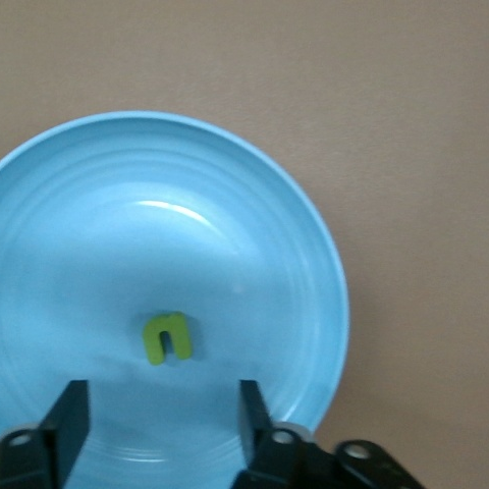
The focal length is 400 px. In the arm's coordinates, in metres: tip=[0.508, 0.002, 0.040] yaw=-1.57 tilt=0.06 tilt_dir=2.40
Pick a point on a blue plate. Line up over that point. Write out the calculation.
Blue plate: pixel (113, 223)
Where the gripper would land: (171, 356)
Gap right in the picture ≈ -0.028 m
Gap up in the picture ≈ 0.070 m
Picture right, in the arm's axes = (cos(yaw), sin(yaw)) = (cos(-1.57), sin(-1.57)) = (0.001, -1.000)
Picture up, in the arm's axes = (-sin(yaw), cos(yaw)) = (1.000, 0.001)
Move = gap right × picture right + gap up × picture up = -0.028 × (0.001, -1.000) + 0.070 × (1.000, 0.001) = (0.070, 0.028) m
Goal = tip + move = (0.508, 0.002) + (0.070, 0.028) = (0.578, 0.030) m
Length of the move = √(0.070² + 0.028²) = 0.075 m
Already lined up (within 0.02 m)? 0.075 ≥ 0.02, so no
